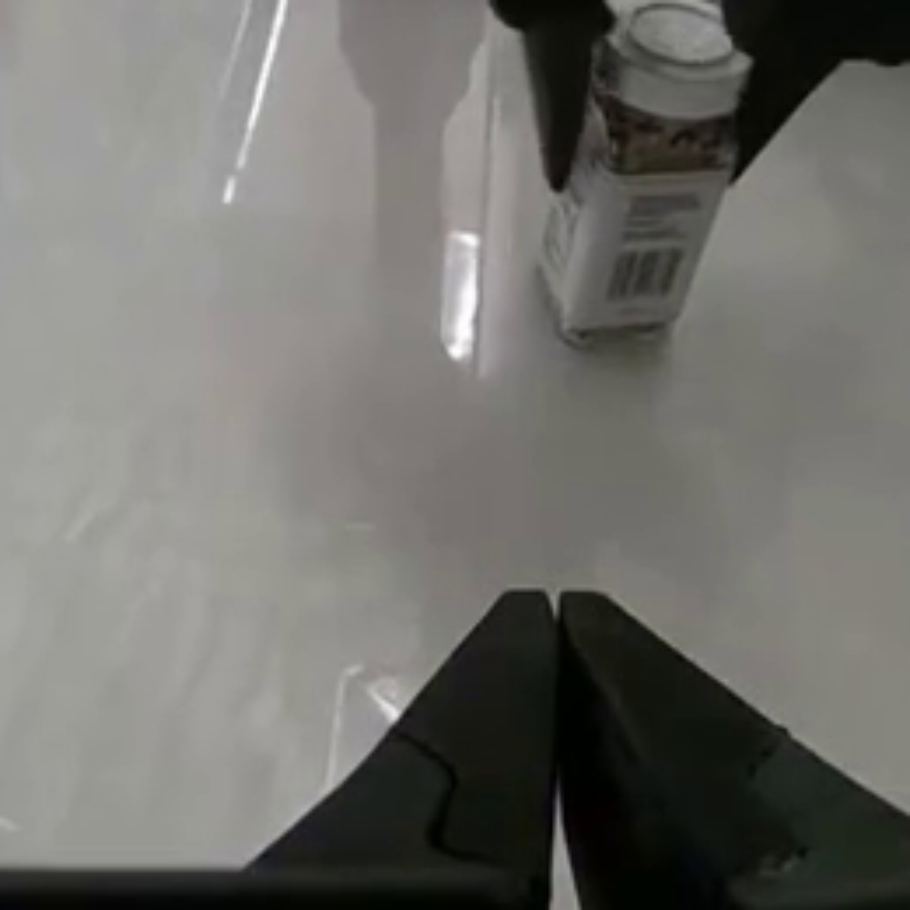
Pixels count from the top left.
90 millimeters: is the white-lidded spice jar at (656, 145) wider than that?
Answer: No.
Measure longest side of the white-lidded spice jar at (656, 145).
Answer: Around 109 millimeters.
